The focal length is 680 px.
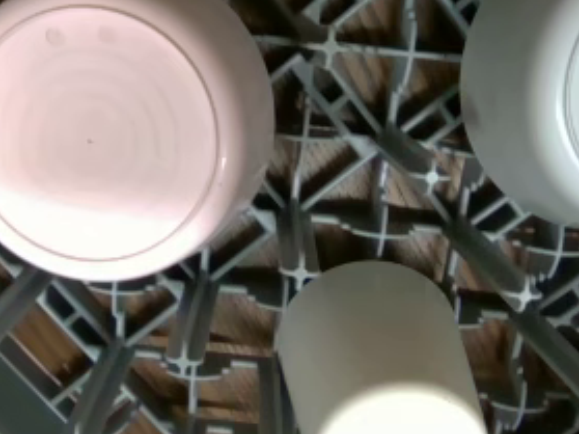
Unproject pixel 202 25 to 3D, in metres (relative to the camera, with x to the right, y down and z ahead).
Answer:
(-0.027, -0.059, 0.207)

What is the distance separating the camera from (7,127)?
0.669ft

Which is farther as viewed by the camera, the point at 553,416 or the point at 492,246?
the point at 553,416

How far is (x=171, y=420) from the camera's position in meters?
0.325

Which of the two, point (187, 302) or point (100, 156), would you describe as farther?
point (187, 302)

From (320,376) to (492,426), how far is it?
0.446ft

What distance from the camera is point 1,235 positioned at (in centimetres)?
21.3

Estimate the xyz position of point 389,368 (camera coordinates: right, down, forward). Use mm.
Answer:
(31, 48, 215)

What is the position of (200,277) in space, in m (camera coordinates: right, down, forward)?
(-0.041, 0.027, 0.301)

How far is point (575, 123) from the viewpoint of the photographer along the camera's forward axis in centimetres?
21.4

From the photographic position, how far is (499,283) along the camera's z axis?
26.9 cm

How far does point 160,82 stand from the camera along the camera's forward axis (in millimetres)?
202

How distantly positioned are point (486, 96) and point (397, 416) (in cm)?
11.3

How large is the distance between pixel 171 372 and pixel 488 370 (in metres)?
0.152

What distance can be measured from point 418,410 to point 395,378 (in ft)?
0.040

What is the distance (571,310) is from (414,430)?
13.6 cm

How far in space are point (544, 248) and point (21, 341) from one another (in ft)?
0.806

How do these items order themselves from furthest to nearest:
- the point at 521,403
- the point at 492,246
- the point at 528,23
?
1. the point at 521,403
2. the point at 492,246
3. the point at 528,23

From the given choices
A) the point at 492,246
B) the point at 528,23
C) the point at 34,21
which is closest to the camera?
the point at 34,21

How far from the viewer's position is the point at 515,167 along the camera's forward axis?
24.2cm

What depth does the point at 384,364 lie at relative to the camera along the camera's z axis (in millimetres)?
217

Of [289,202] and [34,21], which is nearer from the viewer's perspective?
[34,21]

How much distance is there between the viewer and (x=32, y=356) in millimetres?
321
